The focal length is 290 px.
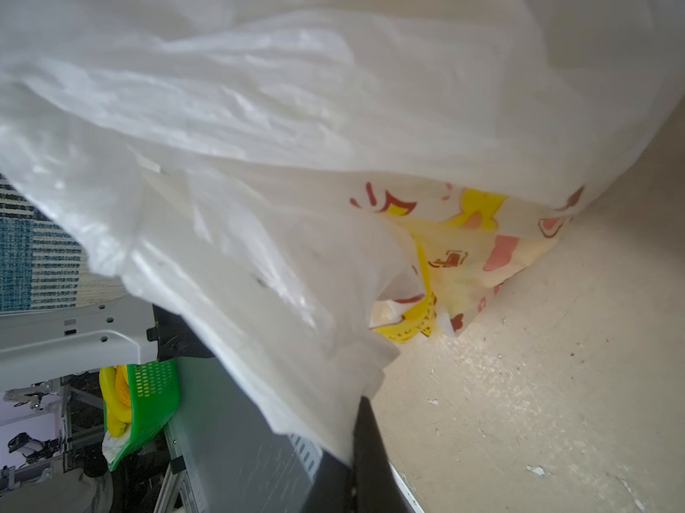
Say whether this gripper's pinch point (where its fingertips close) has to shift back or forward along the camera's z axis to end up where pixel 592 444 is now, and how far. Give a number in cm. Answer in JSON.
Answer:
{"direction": "forward", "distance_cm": 8.2}

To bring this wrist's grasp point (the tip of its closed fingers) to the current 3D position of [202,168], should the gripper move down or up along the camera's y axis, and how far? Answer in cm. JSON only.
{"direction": "up", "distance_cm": 6.7}

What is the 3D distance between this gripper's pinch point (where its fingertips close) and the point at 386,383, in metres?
0.212

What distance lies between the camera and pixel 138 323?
0.325 meters

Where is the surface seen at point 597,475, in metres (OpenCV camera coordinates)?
(0.162, 0.129, 0.176)

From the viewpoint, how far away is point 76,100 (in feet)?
0.182

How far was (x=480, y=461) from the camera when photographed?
0.226 m

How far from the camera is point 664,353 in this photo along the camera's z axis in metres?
0.156

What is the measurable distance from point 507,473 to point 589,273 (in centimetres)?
15.0

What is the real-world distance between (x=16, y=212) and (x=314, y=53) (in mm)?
679

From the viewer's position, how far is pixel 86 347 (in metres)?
0.292

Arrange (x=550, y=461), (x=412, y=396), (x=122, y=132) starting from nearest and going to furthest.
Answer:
(x=122, y=132) < (x=550, y=461) < (x=412, y=396)

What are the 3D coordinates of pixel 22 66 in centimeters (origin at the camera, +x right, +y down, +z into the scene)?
(-5.8, -3.2, 5.4)

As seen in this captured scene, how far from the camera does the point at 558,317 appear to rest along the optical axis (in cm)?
19.1

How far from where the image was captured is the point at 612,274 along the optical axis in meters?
0.171

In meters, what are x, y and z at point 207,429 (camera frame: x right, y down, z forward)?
(-0.267, 0.322, 0.589)

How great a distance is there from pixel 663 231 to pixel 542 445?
14.9 cm

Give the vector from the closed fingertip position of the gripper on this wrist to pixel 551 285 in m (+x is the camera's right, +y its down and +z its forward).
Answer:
(0.140, -0.031, 0.098)

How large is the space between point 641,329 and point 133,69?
0.251 m

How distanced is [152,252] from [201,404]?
670 millimetres

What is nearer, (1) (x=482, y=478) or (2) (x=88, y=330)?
(1) (x=482, y=478)

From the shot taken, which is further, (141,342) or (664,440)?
(141,342)

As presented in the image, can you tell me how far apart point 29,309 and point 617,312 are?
2.795 ft

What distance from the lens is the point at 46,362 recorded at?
27.4 centimetres

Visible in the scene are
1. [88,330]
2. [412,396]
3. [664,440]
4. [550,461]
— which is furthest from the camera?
[88,330]

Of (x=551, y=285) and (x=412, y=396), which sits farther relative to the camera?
(x=412, y=396)

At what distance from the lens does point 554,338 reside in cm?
19.2
